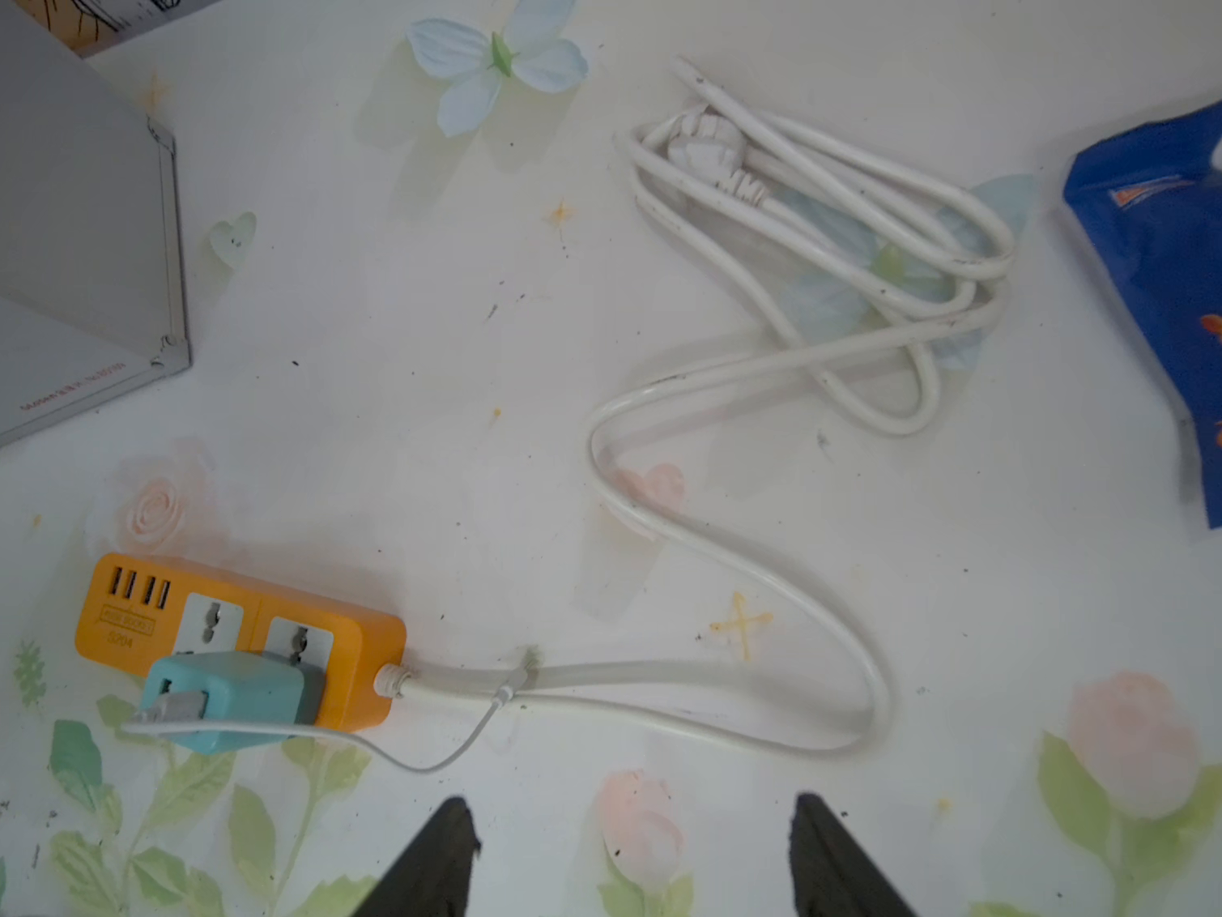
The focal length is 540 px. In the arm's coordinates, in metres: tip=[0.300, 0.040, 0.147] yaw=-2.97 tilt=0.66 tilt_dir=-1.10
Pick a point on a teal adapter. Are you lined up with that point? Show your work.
Teal adapter: pixel (252, 686)
Where the gripper would land if it went straight down: (707, 693)
Offset right in the image ≈ -0.168 m
Offset up in the image ≈ 0.005 m
Image right, in the arm's axes = (cos(yaw), sin(yaw)) = (cos(-2.97), sin(-2.97)) = (-0.985, -0.171)
Image up, in the arm's axes = (-sin(yaw), cos(yaw)) = (0.171, -0.985)
Move = offset right · image right + offset up · image up = -0.168 · (-0.985, -0.171) + 0.005 · (0.171, -0.985) = (0.166, 0.024) m
New position = tip + move = (0.300, 0.040) + (0.166, 0.024) = (0.466, 0.064) m
Length of the move = √(0.166² + 0.024²) = 0.168 m
Lined up (within 0.02 m)? 0.168 ≥ 0.02, so no
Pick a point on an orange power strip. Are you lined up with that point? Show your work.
Orange power strip: pixel (166, 605)
Where the gripper would land if it went straight down: (707, 693)
Offset right in the image ≈ -0.257 m
Offset up in the image ≈ 0.032 m
Image right, in the arm's axes = (cos(yaw), sin(yaw)) = (cos(-2.97), sin(-2.97)) = (-0.985, -0.171)
Image up, in the arm's axes = (-sin(yaw), cos(yaw)) = (0.171, -0.985)
Move = offset right · image right + offset up · image up = -0.257 · (-0.985, -0.171) + 0.032 · (0.171, -0.985) = (0.259, 0.012) m
New position = tip + move = (0.300, 0.040) + (0.259, 0.012) = (0.559, 0.052) m
Length of the move = √(0.259² + 0.012²) = 0.259 m
Lined up (within 0.02 m)? 0.259 ≥ 0.02, so no
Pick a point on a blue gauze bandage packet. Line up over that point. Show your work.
Blue gauze bandage packet: pixel (1213, 200)
Where the gripper would land if it went straight down: (707, 693)
Offset right in the image ≈ 0.185 m
Offset up in the image ≈ 0.170 m
Image right, in the arm's axes = (cos(yaw), sin(yaw)) = (cos(-2.97), sin(-2.97)) = (-0.985, -0.171)
Image up, in the arm's axes = (-sin(yaw), cos(yaw)) = (0.171, -0.985)
Move = offset right · image right + offset up · image up = 0.185 · (-0.985, -0.171) + 0.170 · (0.171, -0.985) = (-0.153, -0.199) m
New position = tip + move = (0.300, 0.040) + (-0.153, -0.199) = (0.147, -0.159) m
Length of the move = √((-0.153)² + (-0.199)²) = 0.251 m
Lined up before moving (within 0.02 m)? 0.251 ≥ 0.02, so no
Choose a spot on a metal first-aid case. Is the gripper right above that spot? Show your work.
Metal first-aid case: pixel (25, 288)
Where the gripper would land if it went straight down: (707, 693)
Offset right in the image ≈ -0.301 m
Offset up in the image ≈ 0.166 m
Image right, in the arm's axes = (cos(yaw), sin(yaw)) = (cos(-2.97), sin(-2.97)) = (-0.985, -0.171)
Image up, in the arm's axes = (-sin(yaw), cos(yaw)) = (0.171, -0.985)
Move = offset right · image right + offset up · image up = -0.301 · (-0.985, -0.171) + 0.166 · (0.171, -0.985) = (0.325, -0.112) m
New position = tip + move = (0.300, 0.040) + (0.325, -0.112) = (0.625, -0.072) m
Length of the move = √(0.325² + (-0.112)²) = 0.344 m
Lined up (within 0.02 m)? 0.344 ≥ 0.02, so no
